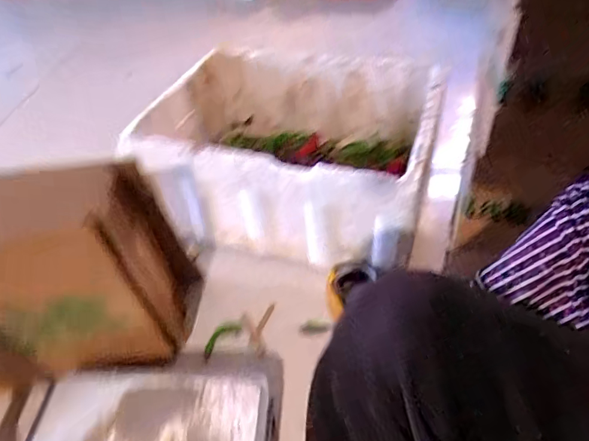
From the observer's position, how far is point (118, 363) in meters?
0.720

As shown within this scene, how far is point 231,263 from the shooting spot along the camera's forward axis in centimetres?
86.5

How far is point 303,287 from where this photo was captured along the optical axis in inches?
33.54

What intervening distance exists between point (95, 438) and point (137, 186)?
34.2 centimetres

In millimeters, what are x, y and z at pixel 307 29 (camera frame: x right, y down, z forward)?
(30, -445, 1072)

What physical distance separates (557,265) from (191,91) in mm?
679

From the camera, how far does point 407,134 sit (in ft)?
3.385

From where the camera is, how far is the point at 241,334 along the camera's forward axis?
80.6 cm

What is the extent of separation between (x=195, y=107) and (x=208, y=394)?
53.7 centimetres

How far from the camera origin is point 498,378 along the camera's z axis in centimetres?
46.2

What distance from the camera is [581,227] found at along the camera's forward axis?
0.405m

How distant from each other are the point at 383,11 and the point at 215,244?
2.809 ft

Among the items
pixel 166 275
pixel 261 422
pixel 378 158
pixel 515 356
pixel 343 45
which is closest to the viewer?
pixel 515 356

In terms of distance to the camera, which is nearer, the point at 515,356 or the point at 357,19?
the point at 515,356

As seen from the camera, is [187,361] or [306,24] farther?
[306,24]

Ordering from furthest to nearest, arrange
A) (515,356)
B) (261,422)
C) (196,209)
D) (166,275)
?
(196,209) → (166,275) → (261,422) → (515,356)

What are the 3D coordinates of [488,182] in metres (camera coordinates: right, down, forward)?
(0.250, -0.049, 0.595)

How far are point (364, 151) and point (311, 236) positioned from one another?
1.004 ft

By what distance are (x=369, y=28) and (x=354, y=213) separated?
74.0cm

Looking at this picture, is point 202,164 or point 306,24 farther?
point 306,24

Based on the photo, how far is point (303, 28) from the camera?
1.061 meters

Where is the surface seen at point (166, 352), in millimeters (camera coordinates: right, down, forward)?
(-207, 214, 744)

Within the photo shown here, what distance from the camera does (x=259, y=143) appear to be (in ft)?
3.346
